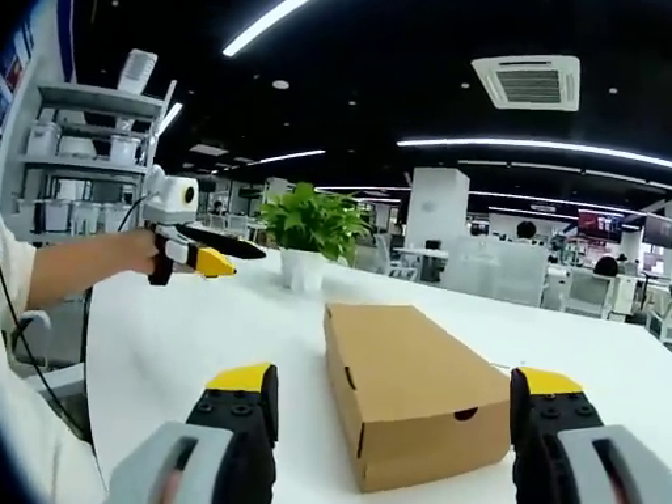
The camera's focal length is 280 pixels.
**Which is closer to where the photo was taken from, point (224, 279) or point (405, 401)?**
Point (405, 401)

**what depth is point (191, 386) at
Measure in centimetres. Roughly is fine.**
Approximately 30 cm

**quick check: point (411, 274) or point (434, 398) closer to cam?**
Point (434, 398)

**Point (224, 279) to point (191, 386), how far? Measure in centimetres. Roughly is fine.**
Approximately 61 cm

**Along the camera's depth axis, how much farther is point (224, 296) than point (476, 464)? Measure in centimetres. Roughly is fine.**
Approximately 52 cm

